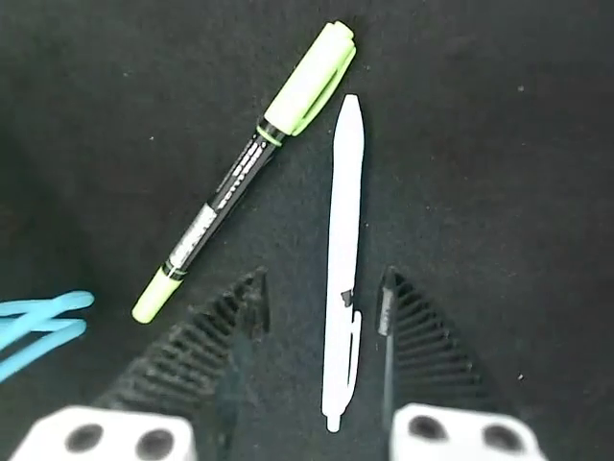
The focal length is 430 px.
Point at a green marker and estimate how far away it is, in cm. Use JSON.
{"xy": [317, 76], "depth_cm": 15.0}
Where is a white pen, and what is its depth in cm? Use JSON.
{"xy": [342, 335], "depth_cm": 18.7}
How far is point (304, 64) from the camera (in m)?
0.150
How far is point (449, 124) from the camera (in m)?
0.161
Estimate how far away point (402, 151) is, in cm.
16.5
